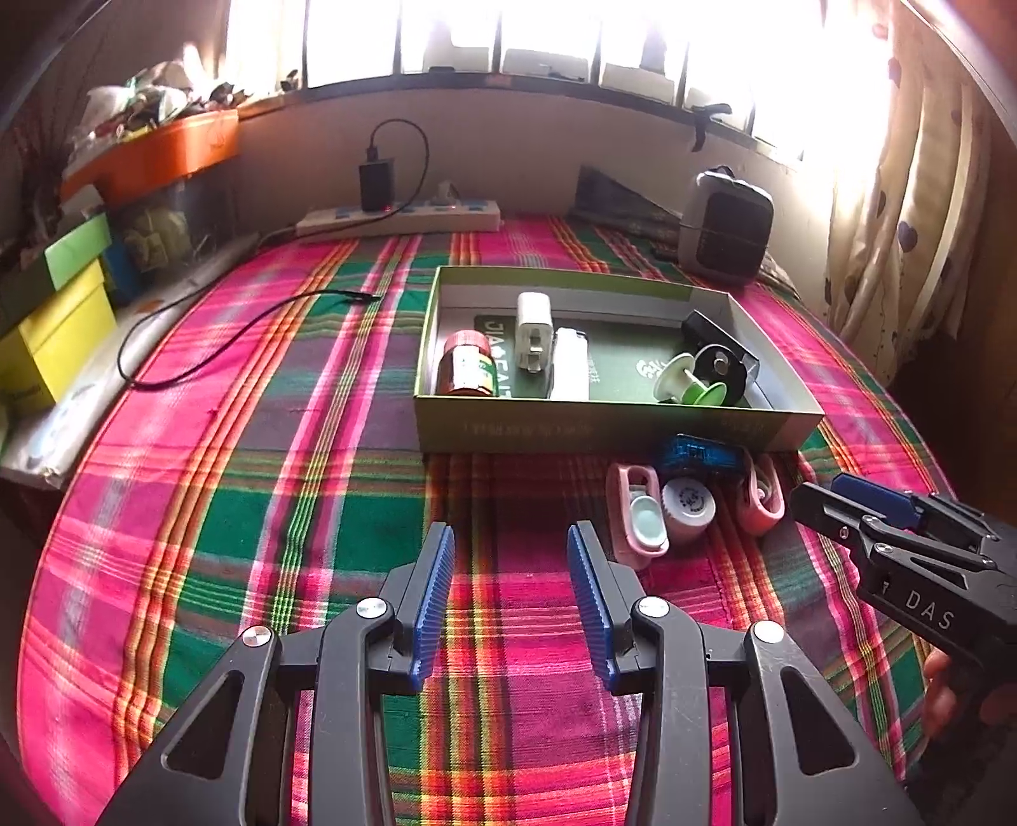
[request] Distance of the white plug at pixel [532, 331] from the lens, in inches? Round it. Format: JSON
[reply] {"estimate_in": 8}
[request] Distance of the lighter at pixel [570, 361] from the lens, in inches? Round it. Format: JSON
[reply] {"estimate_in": 9}
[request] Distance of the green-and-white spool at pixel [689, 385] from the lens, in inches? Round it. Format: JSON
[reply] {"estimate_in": 8}
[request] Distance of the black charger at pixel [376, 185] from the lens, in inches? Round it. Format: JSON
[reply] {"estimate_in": 15}
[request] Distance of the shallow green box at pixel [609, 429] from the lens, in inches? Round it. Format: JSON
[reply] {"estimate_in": 7}
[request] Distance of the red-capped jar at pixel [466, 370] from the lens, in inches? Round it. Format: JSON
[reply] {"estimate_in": 7}
